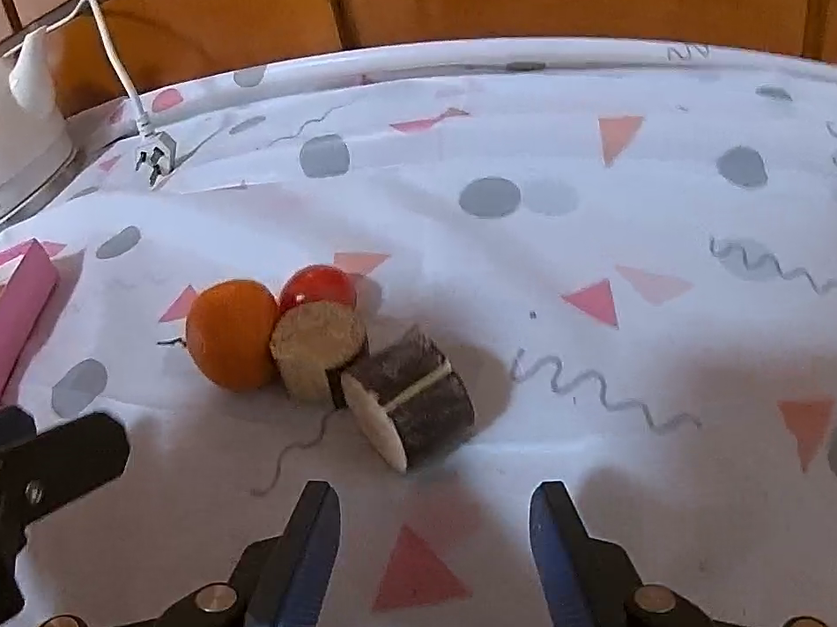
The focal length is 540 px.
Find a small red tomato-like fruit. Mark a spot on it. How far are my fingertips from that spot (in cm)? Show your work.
Where the fingertips would meet: pixel (435, 498), depth ≈ 12.9 cm
Small red tomato-like fruit: pixel (320, 281), depth ≈ 20.3 cm
Forward = object depth − fingertip depth = 20.3 − 12.9 = 7.4 cm
Right of the fingertips ≈ -4.3 cm
Down from the fingertips ≈ -6.2 cm
Total distance = √(forward² + right² + down²) = √(7.4² + (-4.3)² + (-6.2)²) = 10.6 cm
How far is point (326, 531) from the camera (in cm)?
10.4
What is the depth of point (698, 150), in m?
0.25
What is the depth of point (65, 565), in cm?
14.6
